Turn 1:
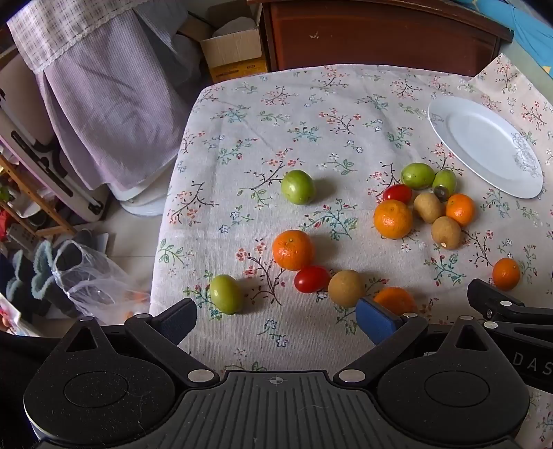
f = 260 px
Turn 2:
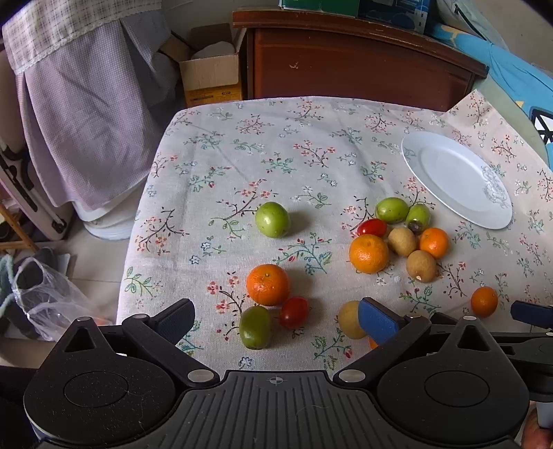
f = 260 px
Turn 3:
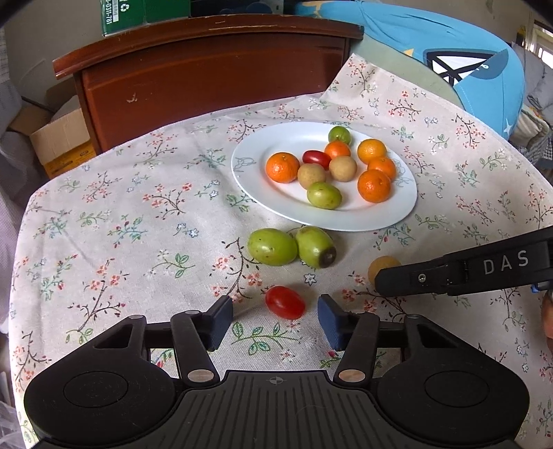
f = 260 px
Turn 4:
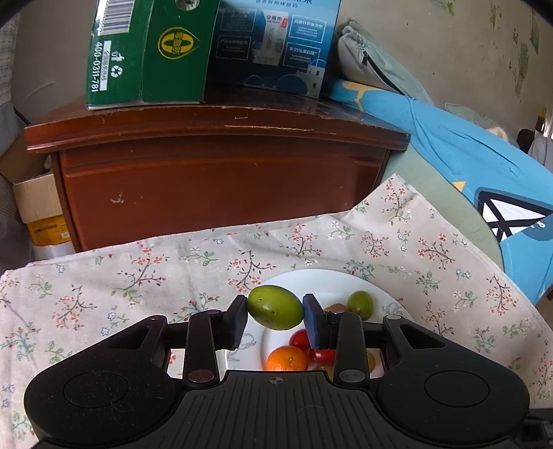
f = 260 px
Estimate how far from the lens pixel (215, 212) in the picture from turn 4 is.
About 0.306m.
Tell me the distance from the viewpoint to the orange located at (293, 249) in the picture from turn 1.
About 0.189m.
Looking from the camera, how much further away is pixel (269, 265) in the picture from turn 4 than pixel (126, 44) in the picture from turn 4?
About 0.152m.
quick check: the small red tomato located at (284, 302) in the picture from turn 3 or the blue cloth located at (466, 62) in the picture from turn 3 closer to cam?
The small red tomato.
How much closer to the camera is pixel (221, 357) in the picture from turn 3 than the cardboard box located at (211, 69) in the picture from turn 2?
0.291m.
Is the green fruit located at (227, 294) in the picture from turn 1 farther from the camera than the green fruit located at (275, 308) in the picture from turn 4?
Yes.
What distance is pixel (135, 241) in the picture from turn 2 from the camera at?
About 0.223m.
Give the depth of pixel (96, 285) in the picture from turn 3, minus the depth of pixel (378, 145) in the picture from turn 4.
-0.152m.
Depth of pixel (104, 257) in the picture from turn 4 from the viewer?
About 0.249m.
